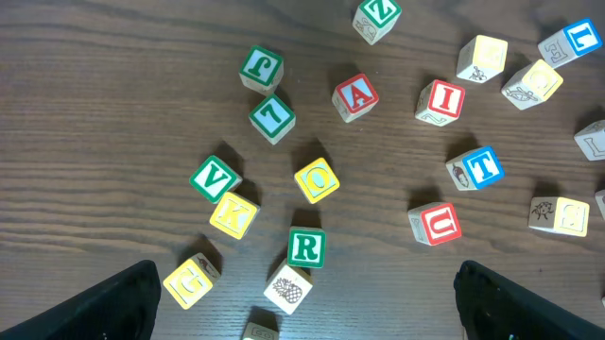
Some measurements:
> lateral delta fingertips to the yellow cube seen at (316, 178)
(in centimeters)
Right 1.0 cm
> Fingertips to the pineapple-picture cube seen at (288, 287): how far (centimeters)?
Around 16.6 cm
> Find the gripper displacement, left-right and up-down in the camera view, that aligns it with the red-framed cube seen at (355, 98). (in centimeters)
Right 4.5 cm, up 1.0 cm
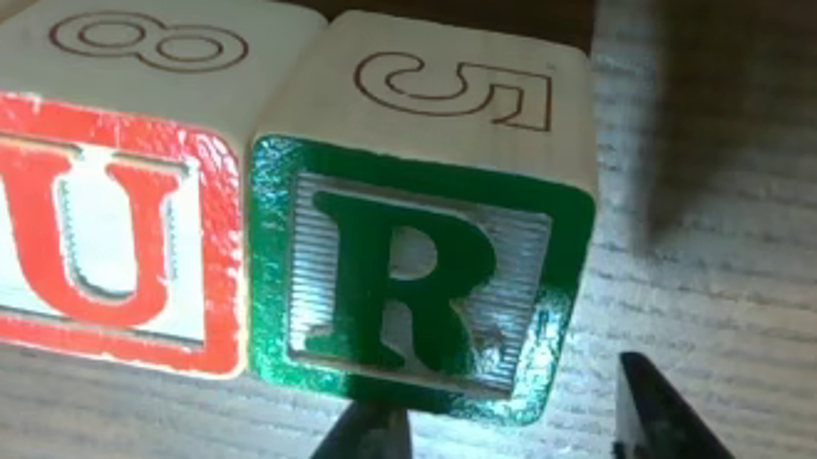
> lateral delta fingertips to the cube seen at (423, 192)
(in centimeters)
Left 0.5 cm
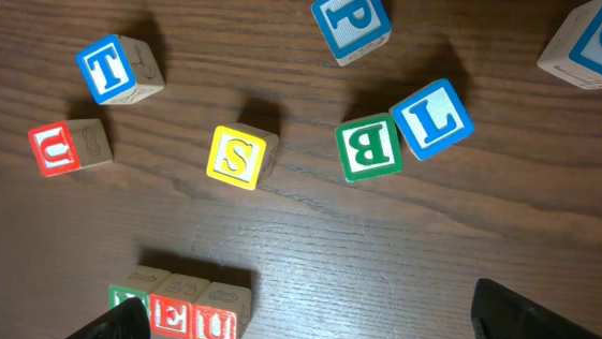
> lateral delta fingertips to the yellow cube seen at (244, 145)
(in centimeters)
Left 3.1 cm
